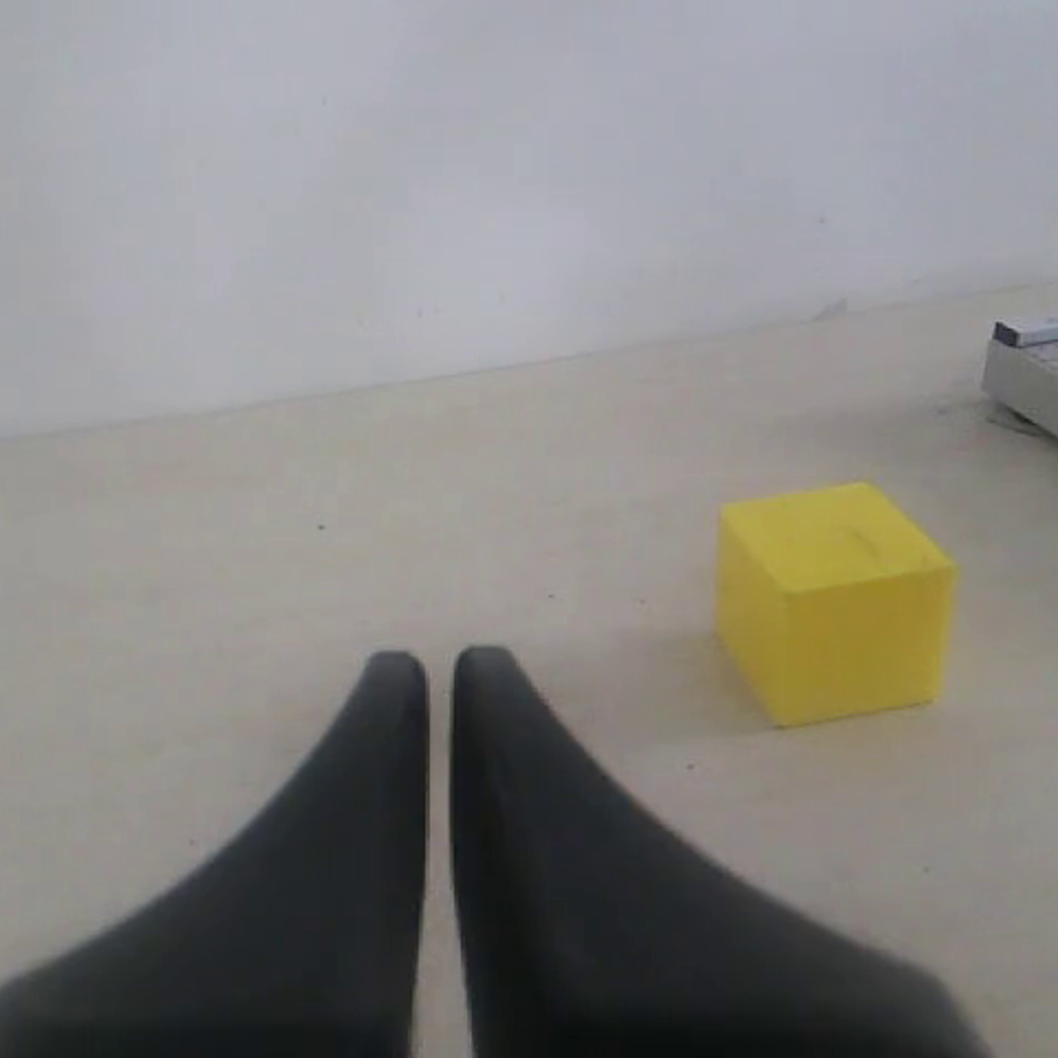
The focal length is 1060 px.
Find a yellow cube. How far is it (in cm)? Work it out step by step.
Position in the image: (832, 585)
Opposite edges: (716, 622), (954, 583)
Size in pixels = √((954 - 716)² + (622 - 583)²) = 241 px
Real size ≈ 8.9 cm
Depth = focal length × real size / size in pixels = 1060 × 8.9 / 241 = 39.1 cm
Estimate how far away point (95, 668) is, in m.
0.457
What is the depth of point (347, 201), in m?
0.632
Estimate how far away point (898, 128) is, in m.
0.660
